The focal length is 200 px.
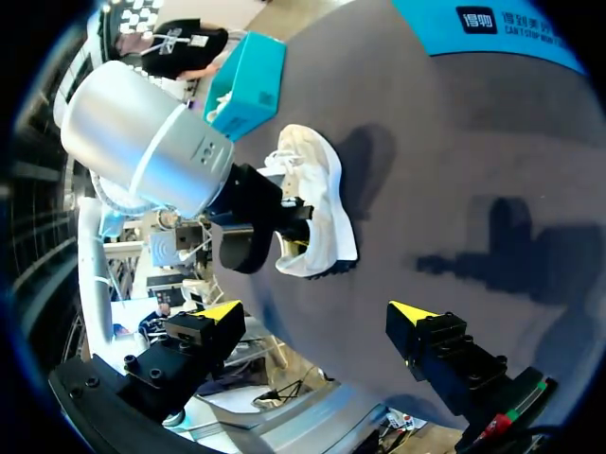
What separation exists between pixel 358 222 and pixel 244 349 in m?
2.497

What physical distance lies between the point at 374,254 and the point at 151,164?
0.304 metres

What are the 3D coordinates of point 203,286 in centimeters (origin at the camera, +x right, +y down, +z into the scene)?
(-245.7, 116.4, 372.3)

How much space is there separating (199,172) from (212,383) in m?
3.078

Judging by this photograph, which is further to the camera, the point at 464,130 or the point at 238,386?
the point at 238,386

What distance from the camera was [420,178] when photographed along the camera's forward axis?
23.9 centimetres

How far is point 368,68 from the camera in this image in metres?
0.265

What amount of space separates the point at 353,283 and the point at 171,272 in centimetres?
570.8

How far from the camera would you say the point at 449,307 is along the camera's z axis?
0.214m

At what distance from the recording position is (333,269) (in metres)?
0.361

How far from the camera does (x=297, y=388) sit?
176.5 cm

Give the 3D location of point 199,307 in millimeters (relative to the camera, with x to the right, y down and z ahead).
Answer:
(-2201, 1419, 3096)

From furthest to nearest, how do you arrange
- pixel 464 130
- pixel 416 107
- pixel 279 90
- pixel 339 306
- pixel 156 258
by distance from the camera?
pixel 156 258 > pixel 279 90 > pixel 339 306 > pixel 416 107 > pixel 464 130

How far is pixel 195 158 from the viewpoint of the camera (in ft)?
0.441

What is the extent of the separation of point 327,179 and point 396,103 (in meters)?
0.170

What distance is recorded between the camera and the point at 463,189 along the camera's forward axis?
0.646 feet

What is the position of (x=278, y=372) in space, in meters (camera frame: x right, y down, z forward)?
(-0.494, 1.847, 2.132)

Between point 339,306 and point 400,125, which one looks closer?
point 400,125

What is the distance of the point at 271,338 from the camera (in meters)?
2.129

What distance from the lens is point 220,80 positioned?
58.4 centimetres

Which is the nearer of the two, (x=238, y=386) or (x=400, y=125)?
(x=400, y=125)

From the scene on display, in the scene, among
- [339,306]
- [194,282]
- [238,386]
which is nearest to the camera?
[339,306]

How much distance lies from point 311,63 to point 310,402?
1.066m
